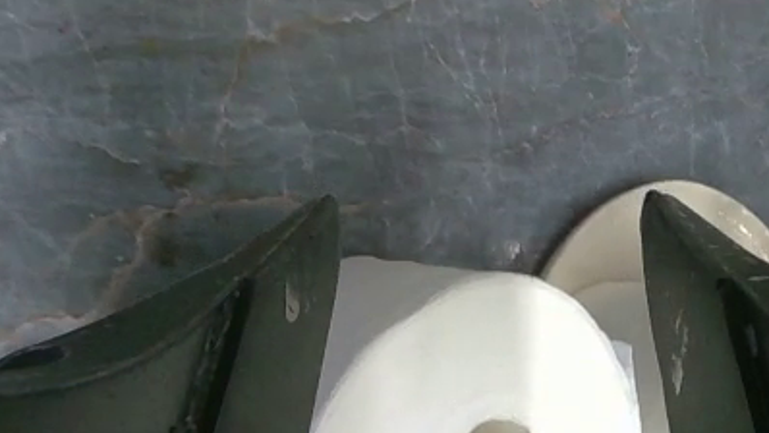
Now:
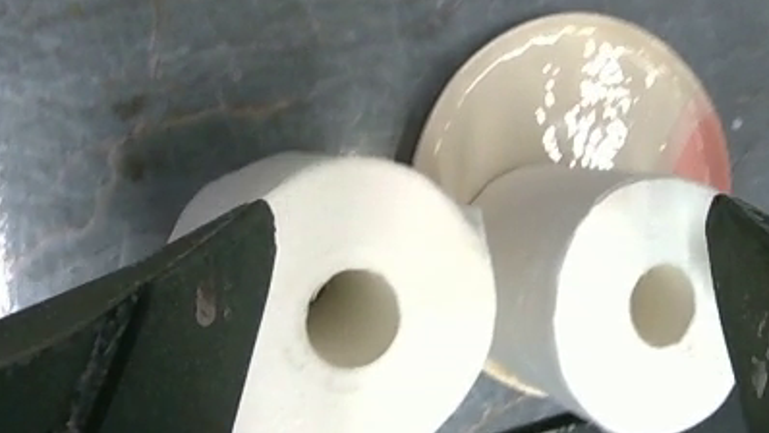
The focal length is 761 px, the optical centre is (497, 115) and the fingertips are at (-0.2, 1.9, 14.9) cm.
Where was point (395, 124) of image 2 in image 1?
[467, 255]
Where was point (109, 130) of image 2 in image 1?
[148, 198]
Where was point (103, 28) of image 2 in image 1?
[174, 74]
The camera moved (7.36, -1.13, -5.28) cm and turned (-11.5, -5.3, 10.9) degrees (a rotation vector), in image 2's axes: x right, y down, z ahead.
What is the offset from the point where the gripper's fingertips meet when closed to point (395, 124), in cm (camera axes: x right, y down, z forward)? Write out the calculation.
In image 1: (467, 255)
Lens distortion: small
With the camera's turn undone = (467, 255) rotated by (11.5, 5.3, -10.9) degrees = (549, 98)
Disparity in x = 549 − 395 = 154 px
Pixels from centre = 549 − 497 = 52 px
Depth = (focal length × move right − pixels from centre × move ahead) ÷ disparity = (761 × 7.36 − 52 × (-5.28)) ÷ 154 = (5600.96 − (-274.56)) ÷ 154 = 5875.52 ÷ 154 = 38.2 cm
Right of the camera = (x − centre x) × depth ÷ focal length = (395 − 497) × 38.2 ÷ 761 = -5.1 cm
Down from the camera = (y − centre y) × depth ÷ focal length = (124 − 115) × 38.2 ÷ 761 = 0.5 cm
Offset = (right, down, depth) − fingertips = (-5.1, 0.5, 38.2) − (-0.2, 1.9, 14.9) = (-4.9, -1.4, 23.3) cm
Would the fingertips close on that exact spot? no
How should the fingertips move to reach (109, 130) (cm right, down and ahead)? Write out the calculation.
In image 1: (148, 198)
Lens distortion: small
With the camera's turn undone = (148, 198) rotated by (11.5, 5.3, -10.9) degrees = (239, 101)
Disparity in x = 239 − 109 = 130 px
Pixels from centre = 239 − 497 = -258 px
Depth = (focal length × move right − pixels from centre × move ahead) ÷ disparity = (761 × 7.36 − (-258) × (-5.28)) ÷ 130 = (5600.96 − 1362.24) ÷ 130 = 4238.72 ÷ 130 = 32.6 cm
Right of the camera ≈ -16.8 cm
Down from the camera ≈ 0.6 cm
Offset = (right, down, depth) − fingertips = (-16.8, 0.6, 32.6) − (-0.2, 1.9, 14.9) = (-16.6, -1.3, 17.7) cm
Would the fingertips close on that exact spot? no
